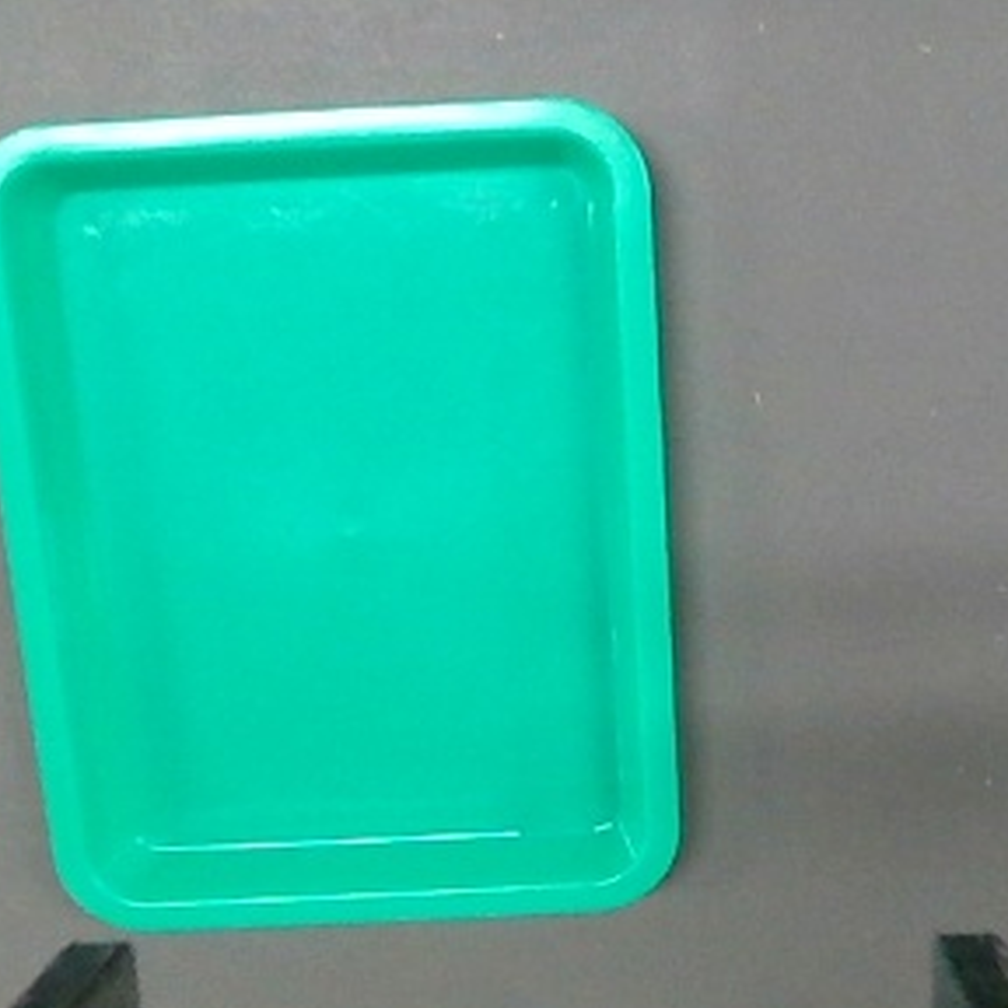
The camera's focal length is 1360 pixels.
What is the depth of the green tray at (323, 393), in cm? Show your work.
Actual span ≈ 32.8 cm
Opposite edges: (302, 115), (340, 919)
Span in pixels = √((340 - 302)² + (919 - 115)²) = 805 px
Distance = focal length · actual span / span in pixels = 1360 · 32.8 / 805 = 55.4 cm
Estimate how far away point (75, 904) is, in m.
0.603
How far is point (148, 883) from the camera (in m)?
0.578
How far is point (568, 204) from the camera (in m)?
0.541
